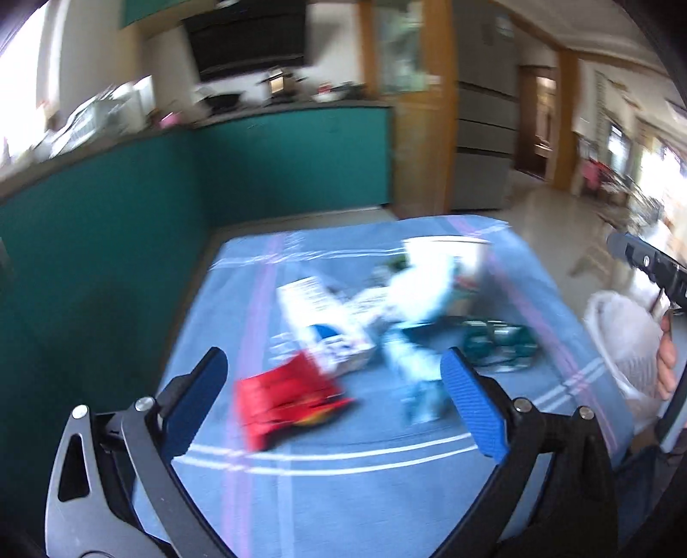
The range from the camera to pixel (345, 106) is 142.7 cm.
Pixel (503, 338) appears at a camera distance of 19.7 cm.
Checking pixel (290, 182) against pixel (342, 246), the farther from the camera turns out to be pixel (290, 182).
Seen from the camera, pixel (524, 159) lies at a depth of 349.7 cm.
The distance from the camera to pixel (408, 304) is 23.5 cm.
